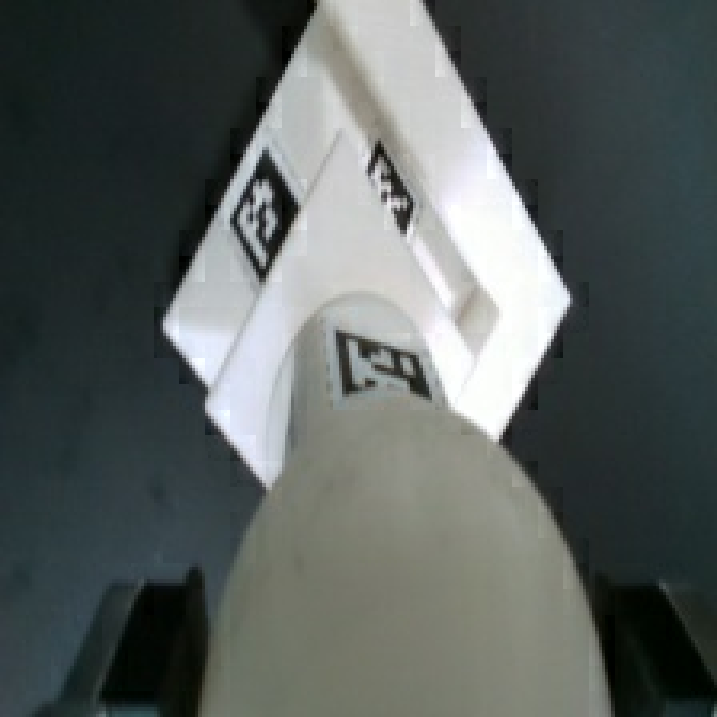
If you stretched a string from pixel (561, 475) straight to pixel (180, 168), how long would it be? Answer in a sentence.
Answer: As the crow flies, pixel (561, 475) to pixel (180, 168) is 18.0 cm.
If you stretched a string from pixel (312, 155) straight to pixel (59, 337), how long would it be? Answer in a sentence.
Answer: As the crow flies, pixel (312, 155) to pixel (59, 337) is 10.1 cm.
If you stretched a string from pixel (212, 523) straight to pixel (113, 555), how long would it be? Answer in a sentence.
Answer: As the crow flies, pixel (212, 523) to pixel (113, 555) is 3.9 cm.
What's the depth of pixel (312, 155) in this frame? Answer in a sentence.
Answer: From the lens, pixel (312, 155) is about 17.3 cm away.
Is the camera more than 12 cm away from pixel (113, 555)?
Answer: yep
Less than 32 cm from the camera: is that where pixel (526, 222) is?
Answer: yep
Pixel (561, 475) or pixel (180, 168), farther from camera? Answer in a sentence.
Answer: Of pixel (561, 475) and pixel (180, 168), the one sitting further away is pixel (561, 475).
